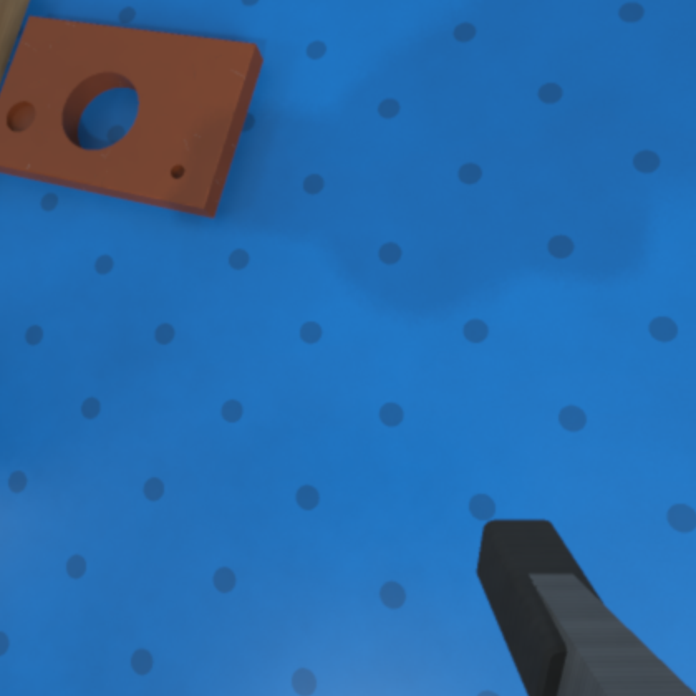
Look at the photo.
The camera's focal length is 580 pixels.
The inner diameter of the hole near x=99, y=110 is 0.03 m.
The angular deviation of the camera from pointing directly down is 11°.
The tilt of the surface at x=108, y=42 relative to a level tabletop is 0°.
